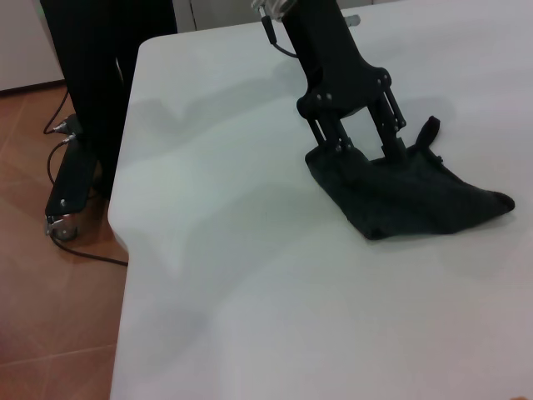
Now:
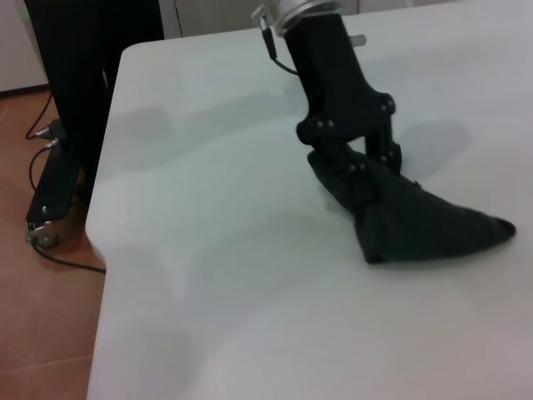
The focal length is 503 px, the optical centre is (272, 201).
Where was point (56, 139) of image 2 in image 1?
[73, 134]
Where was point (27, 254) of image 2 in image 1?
[47, 247]
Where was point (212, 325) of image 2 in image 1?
[231, 306]
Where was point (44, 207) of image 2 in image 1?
[62, 201]
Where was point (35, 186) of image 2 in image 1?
[53, 180]
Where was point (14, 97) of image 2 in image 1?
[31, 92]
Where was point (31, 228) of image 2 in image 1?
[50, 221]
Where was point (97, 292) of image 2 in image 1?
[115, 284]
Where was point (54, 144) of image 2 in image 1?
[71, 139]
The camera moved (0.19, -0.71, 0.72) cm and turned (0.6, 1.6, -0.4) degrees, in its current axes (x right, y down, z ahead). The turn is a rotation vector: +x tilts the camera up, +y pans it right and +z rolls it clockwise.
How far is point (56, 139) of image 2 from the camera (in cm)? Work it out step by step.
Same point in image 1: (73, 134)
Lens distortion: small
Without the rotation = (73, 134) rotated by (-0.6, -1.6, 0.4) degrees = (57, 137)
Disparity in y = 137 − 139 = -2 px, too small to triangulate
Depth by eye ≈ 168.6 cm
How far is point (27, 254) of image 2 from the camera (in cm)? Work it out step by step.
Same point in image 1: (47, 247)
Lens distortion: small
Without the rotation = (47, 247) rotated by (-0.6, -1.6, 0.4) degrees = (29, 251)
Disparity in y = 251 − 254 = -3 px, too small to triangulate
Depth by eye ≈ 150.0 cm
